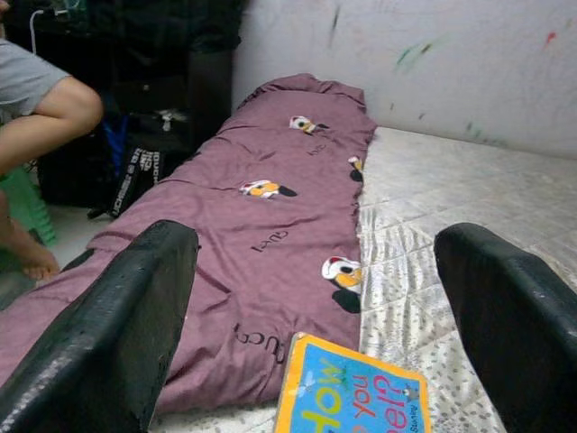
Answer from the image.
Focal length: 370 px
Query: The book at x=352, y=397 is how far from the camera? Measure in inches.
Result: Around 17.0 inches.
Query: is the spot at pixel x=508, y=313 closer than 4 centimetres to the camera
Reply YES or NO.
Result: NO.
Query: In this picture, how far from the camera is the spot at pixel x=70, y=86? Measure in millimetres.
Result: Around 1009 millimetres.
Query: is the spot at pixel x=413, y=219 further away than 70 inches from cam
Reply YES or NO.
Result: NO.
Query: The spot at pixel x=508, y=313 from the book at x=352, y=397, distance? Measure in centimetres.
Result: Around 41.2 centimetres.
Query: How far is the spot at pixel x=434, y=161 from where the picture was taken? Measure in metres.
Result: Around 1.179 metres.
